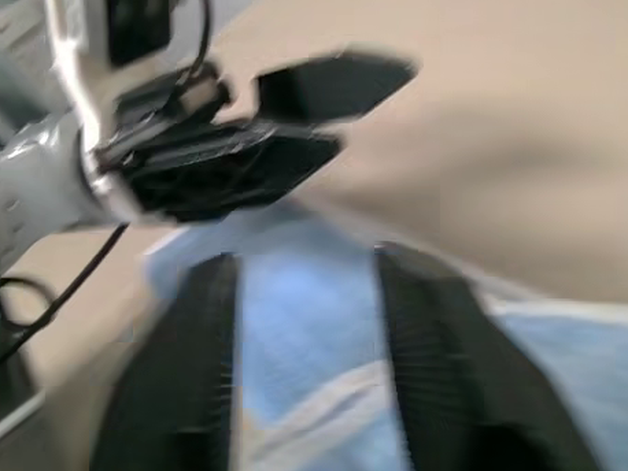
From this vantage point, how far off is the towel at (306, 341)?
0.256 metres from the camera.
What distance is the spot at pixel (2, 227) from the camera at?
About 0.250 metres from the camera.
which of the spot at pixel (298, 244) and the spot at pixel (273, 169) does the camera see from farther away
Probably the spot at pixel (298, 244).
What's the range from the camera to the spot at pixel (254, 400)?
Approximately 0.254 metres.
Camera distance of the spot at pixel (215, 82)?
0.225 metres.
